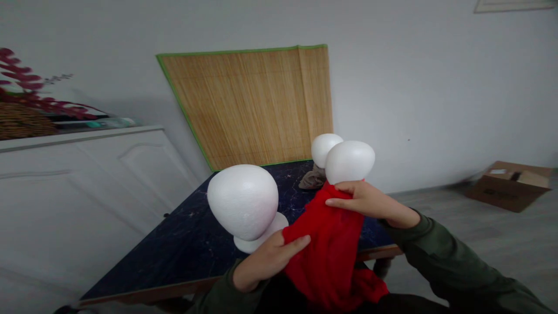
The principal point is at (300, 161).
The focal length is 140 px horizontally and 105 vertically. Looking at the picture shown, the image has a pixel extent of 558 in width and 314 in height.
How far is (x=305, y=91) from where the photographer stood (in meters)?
0.788

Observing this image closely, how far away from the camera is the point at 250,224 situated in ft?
0.913

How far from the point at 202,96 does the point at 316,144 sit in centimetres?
70.2

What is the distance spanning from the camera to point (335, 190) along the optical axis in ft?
0.768

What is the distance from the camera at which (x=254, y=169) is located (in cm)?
34.1

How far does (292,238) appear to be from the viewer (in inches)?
8.28

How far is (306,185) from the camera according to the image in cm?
62.4

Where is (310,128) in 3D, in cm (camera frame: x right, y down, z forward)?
(6.7, -28.0, 88.4)

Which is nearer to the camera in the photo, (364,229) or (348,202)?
(348,202)

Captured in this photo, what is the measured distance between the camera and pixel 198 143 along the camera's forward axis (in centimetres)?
83.5

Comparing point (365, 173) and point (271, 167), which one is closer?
point (365, 173)

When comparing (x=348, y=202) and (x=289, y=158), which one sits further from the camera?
(x=289, y=158)

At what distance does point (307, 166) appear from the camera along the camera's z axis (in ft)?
2.904

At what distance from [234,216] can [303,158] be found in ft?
2.431

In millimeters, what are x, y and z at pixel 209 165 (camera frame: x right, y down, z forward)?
(-618, 41, 940)

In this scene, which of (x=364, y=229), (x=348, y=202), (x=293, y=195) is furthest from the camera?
(x=293, y=195)

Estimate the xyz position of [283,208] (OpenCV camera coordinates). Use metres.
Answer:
(-0.061, 0.240, 0.525)

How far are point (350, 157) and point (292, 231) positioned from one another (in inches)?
12.74

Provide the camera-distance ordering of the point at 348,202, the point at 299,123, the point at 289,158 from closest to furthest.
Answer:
1. the point at 348,202
2. the point at 299,123
3. the point at 289,158

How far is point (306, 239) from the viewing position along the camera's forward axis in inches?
8.19

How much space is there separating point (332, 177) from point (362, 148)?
16.2cm

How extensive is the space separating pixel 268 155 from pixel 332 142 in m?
0.477

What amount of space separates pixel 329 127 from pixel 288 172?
473 mm
